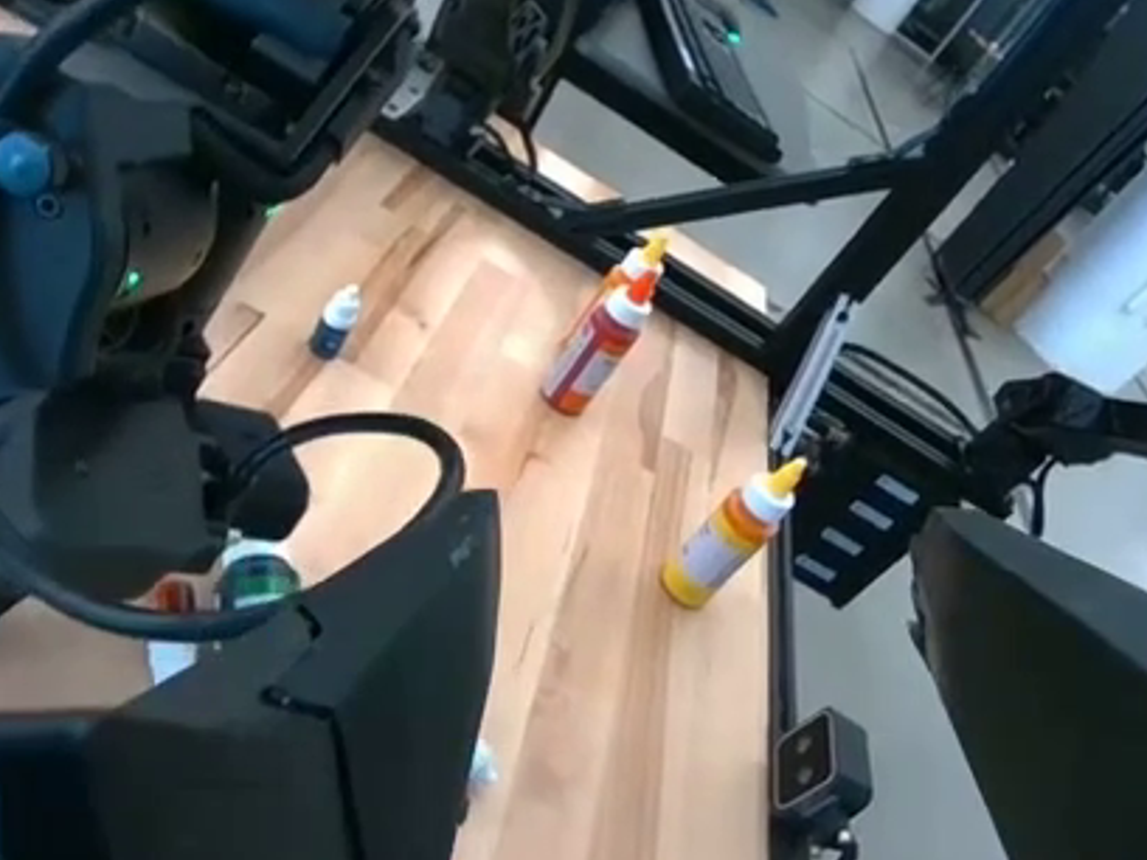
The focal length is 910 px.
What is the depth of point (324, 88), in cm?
24.4
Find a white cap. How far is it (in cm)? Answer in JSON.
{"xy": [341, 307], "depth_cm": 51.2}
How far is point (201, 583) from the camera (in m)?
0.38
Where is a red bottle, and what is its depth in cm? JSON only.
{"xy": [605, 335], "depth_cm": 58.3}
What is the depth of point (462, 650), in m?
0.09
